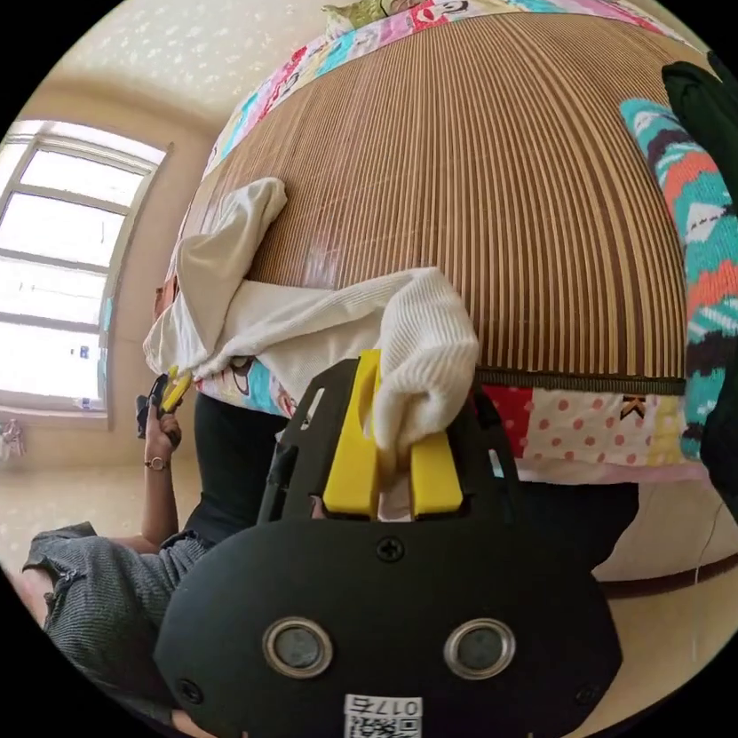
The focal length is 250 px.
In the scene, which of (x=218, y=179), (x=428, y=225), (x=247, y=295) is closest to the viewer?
(x=428, y=225)

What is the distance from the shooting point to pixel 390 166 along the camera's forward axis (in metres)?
0.295

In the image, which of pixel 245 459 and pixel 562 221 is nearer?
pixel 562 221

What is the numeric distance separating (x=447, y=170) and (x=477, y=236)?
112mm

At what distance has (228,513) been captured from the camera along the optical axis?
45.8 centimetres

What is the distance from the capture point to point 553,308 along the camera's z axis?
188mm

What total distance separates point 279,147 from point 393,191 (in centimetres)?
49.6

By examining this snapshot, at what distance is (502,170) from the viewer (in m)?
0.206

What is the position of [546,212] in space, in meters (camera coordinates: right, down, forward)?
(0.181, -0.162, 0.185)

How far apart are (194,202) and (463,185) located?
4.872 feet

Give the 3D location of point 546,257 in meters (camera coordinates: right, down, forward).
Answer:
(0.172, -0.108, 0.189)

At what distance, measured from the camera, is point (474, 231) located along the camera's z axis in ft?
0.750

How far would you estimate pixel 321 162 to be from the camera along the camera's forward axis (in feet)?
1.272

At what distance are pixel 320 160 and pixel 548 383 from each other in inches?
21.47

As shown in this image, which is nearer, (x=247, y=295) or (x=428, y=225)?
(x=428, y=225)

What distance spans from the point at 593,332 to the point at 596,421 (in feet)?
0.267

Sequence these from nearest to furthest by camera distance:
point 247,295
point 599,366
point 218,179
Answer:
point 599,366
point 247,295
point 218,179

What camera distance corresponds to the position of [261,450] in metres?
0.543

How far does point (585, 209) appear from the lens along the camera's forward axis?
158 millimetres

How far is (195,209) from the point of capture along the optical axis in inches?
37.21

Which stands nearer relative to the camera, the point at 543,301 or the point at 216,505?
the point at 543,301

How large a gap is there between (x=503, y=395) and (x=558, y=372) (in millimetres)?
56

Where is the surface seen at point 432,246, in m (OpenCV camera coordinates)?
(0.071, -0.139, 0.257)
